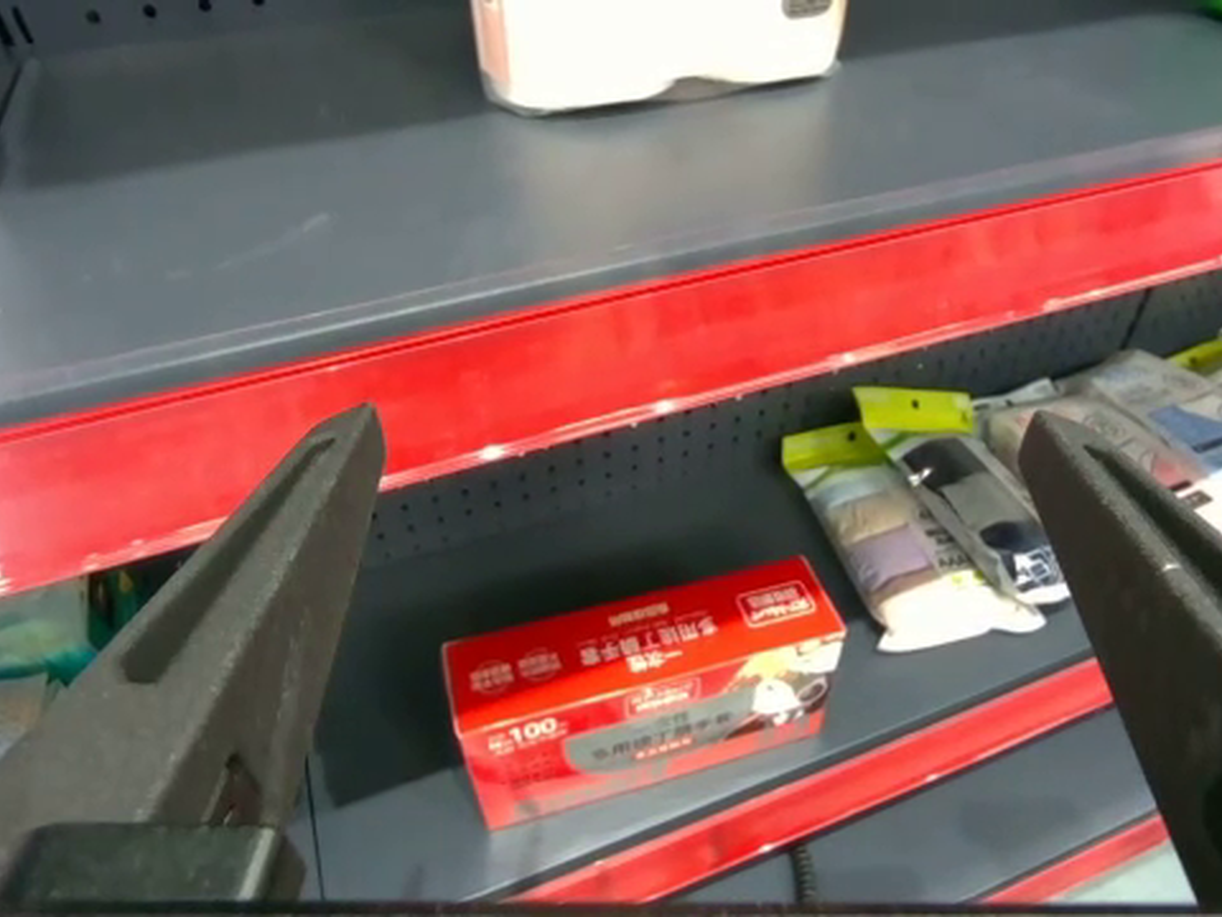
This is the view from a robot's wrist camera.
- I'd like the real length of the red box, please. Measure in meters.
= 0.243
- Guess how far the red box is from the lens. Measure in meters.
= 0.496
